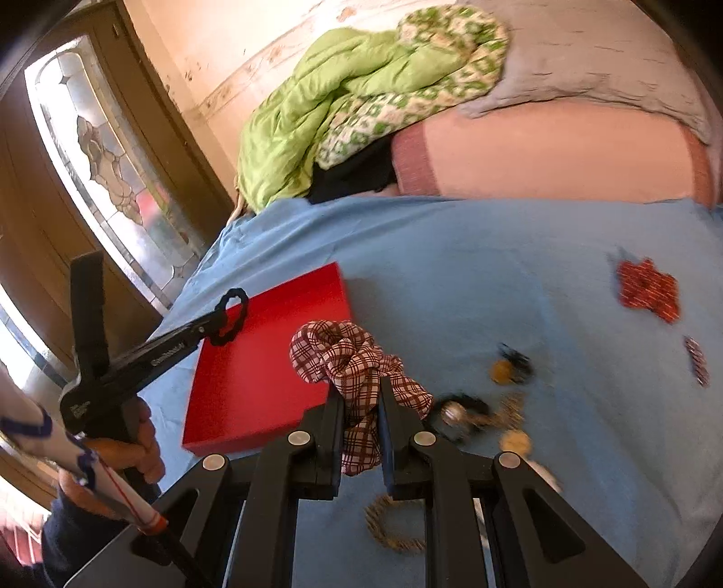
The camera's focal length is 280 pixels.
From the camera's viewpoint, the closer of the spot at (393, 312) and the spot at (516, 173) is the spot at (393, 312).
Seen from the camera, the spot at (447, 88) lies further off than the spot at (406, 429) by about 315 mm.
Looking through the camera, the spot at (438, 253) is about 392 mm away.
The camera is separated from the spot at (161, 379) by 414 mm.
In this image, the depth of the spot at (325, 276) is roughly 417 mm.
